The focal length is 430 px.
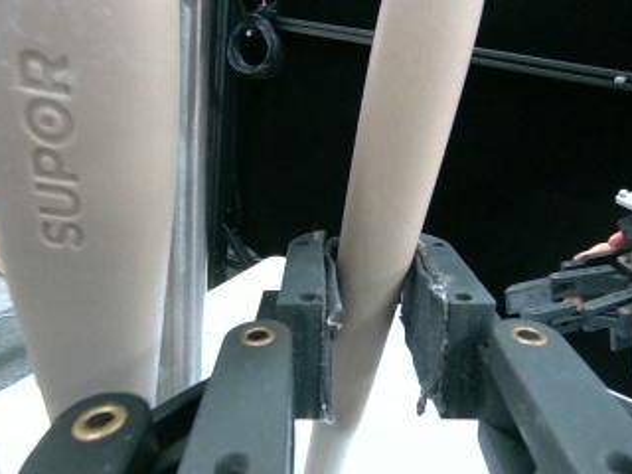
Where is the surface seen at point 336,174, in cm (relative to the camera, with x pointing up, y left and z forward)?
(20.5, -7.0, 141.2)

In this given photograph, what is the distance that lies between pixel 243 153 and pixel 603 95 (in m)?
1.114

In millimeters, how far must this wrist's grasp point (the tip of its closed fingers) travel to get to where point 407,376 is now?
454

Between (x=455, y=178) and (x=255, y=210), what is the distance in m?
0.763

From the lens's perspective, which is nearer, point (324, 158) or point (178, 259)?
point (178, 259)

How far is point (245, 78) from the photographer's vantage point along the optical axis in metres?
1.462

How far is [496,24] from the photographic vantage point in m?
1.049

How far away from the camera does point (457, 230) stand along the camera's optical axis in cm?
125.6

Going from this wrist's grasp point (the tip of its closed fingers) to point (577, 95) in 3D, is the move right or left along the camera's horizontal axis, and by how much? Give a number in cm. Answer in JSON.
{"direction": "right", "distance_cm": 61.6}

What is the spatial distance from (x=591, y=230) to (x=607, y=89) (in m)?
0.343

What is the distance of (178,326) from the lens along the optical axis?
4.31 inches

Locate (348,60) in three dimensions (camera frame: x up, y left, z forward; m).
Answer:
(0.523, -0.098, 1.264)

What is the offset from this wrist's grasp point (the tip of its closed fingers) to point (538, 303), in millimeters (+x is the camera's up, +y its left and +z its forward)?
(-48, -173, 239)

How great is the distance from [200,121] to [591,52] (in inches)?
46.41

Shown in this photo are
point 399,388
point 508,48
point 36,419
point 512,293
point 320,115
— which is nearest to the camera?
point 512,293

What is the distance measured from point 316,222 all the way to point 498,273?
0.621 m

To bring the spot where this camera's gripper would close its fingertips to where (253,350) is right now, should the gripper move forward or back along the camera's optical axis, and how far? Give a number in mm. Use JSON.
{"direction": "back", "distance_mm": 44}

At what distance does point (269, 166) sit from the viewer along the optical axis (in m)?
1.541

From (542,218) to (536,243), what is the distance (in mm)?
74

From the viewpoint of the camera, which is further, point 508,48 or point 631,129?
point 508,48

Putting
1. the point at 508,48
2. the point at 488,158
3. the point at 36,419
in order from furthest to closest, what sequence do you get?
the point at 488,158 > the point at 508,48 > the point at 36,419

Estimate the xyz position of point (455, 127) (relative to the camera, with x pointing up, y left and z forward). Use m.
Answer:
(0.303, -0.386, 1.170)

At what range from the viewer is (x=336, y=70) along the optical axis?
1.293 metres

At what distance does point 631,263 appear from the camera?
0.338 metres

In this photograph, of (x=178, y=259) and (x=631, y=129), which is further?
(x=631, y=129)

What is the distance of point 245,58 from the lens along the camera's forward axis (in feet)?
4.453

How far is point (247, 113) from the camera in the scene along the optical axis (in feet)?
4.946
